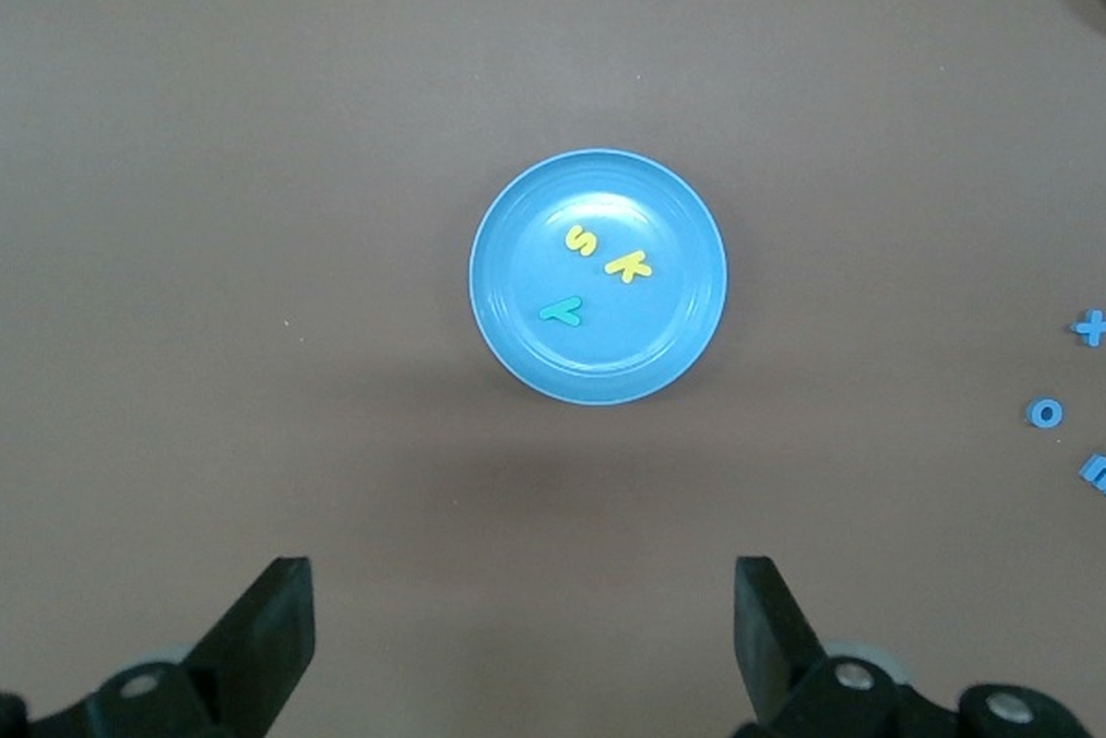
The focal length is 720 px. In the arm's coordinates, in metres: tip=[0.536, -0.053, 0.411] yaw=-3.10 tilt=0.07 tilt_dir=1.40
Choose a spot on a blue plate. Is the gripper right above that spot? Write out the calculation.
Blue plate: pixel (529, 350)
Going straight down, the gripper lands at: (566, 299)
Offset right in the image ≈ -0.030 m
Offset up in the image ≈ -0.039 m
Image right, in the arm's axes = (cos(yaw), sin(yaw)) = (cos(-3.10), sin(-3.10)) = (-0.999, -0.042)
Image up, in the arm's axes = (-sin(yaw), cos(yaw)) = (0.042, -0.999)
Move = offset right * image right + offset up * image up = -0.030 * (-0.999, -0.042) + (-0.039) * (0.042, -0.999) = (0.028, 0.040) m
Goal = tip + move = (0.536, -0.053) + (0.028, 0.040) = (0.564, -0.013) m
Distance to move = sqrt(0.028^2 + 0.040^2) = 0.049 m
Lined up (within 0.02 m)? 0.049 >= 0.02, so no
